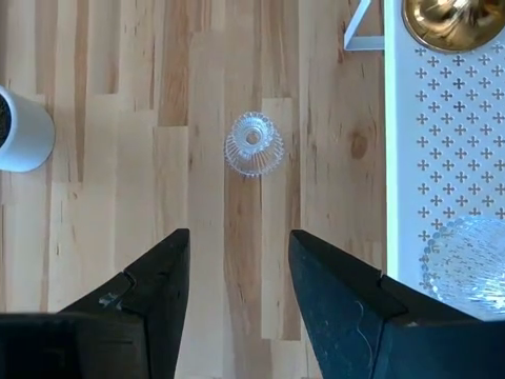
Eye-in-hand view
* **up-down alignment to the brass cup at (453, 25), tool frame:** up by 83 mm
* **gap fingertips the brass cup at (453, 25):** 230 mm
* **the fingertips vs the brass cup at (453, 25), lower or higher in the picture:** lower
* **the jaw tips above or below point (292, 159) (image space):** below
